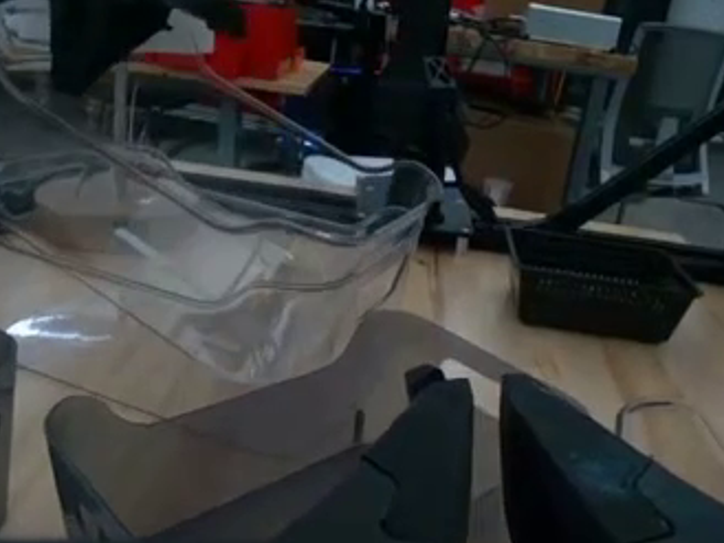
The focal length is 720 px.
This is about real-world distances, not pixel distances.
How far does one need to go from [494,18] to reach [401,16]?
1.775 metres

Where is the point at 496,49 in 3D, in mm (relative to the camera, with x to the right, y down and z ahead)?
(420, -690, 2198)

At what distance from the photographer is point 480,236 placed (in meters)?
0.767

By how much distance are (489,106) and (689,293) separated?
2.099 meters

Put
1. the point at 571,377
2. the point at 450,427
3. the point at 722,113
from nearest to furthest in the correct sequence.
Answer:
the point at 450,427, the point at 571,377, the point at 722,113

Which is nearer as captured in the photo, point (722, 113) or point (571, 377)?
point (571, 377)

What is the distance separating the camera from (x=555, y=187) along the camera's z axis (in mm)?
2408

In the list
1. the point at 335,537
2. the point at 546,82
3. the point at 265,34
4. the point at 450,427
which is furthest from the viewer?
the point at 546,82

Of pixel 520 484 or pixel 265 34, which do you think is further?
pixel 265 34

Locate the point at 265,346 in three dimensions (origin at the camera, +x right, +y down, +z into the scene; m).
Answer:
(-0.053, 0.042, 0.407)

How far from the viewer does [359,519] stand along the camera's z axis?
6.2 centimetres

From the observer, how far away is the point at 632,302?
0.584m

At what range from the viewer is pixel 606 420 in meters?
0.469

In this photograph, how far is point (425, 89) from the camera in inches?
27.21

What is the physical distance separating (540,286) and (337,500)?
0.549 m

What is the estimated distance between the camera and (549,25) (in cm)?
211.0

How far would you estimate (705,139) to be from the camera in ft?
2.267

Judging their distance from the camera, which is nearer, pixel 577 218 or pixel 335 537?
pixel 335 537

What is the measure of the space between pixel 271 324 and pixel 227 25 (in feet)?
0.660

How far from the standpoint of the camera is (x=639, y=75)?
266.8 cm

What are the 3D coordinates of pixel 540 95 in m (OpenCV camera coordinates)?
(0.648, -0.637, 2.542)

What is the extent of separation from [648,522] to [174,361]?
39.9cm

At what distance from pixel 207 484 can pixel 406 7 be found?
0.499m
